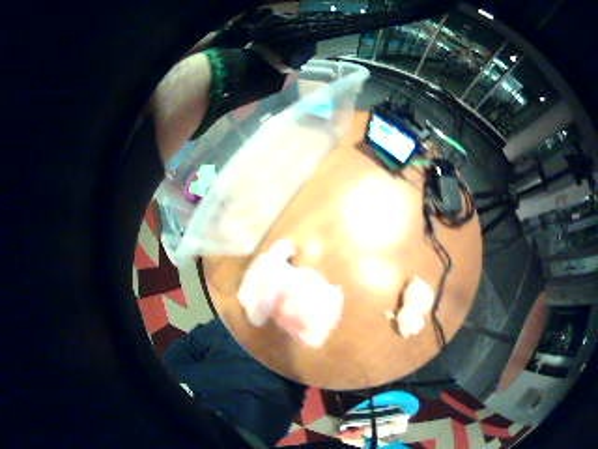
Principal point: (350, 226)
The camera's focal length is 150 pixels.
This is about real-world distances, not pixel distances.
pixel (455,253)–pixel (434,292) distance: 107 mm
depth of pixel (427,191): 318 mm
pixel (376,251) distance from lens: 304 mm
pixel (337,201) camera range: 330 mm
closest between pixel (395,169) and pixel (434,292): Pixel (434,292)
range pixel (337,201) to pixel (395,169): 157 mm
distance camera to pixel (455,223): 300 mm
